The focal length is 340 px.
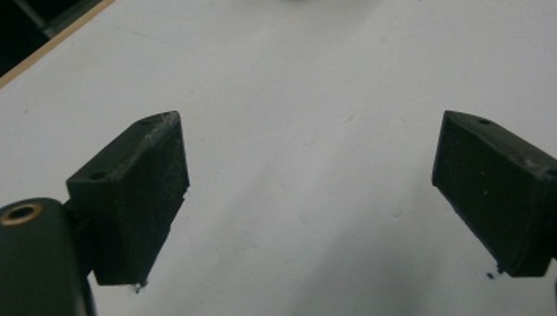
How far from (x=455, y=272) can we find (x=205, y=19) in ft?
0.827

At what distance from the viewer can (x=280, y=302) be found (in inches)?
4.78

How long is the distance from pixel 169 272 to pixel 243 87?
11.0 cm

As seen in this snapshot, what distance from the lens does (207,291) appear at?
134mm

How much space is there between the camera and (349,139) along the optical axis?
0.506ft

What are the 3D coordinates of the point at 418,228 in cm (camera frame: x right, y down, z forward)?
(5.0, 2.5, 12.0)

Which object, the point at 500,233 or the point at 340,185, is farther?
the point at 340,185

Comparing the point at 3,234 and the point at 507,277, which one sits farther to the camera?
the point at 507,277

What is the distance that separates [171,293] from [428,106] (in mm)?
135

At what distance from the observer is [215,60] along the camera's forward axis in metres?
0.232

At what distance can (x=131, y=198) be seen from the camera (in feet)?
0.250

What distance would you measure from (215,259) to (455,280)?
0.292ft

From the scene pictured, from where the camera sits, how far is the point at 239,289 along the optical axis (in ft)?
0.426

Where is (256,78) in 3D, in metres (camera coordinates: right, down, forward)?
(-0.013, -0.048, 0.205)

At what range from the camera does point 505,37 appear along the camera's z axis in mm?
158

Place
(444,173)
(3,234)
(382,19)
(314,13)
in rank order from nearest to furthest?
(3,234) → (444,173) → (382,19) → (314,13)

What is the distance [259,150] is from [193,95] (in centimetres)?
7.4

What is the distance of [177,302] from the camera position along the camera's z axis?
0.135 metres

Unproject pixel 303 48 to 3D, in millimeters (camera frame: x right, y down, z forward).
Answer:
(16, -67, 206)

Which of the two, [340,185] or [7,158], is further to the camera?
[7,158]

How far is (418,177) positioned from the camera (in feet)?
0.431

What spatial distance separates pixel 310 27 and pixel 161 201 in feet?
0.542

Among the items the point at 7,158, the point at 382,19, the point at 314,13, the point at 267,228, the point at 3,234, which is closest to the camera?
the point at 3,234
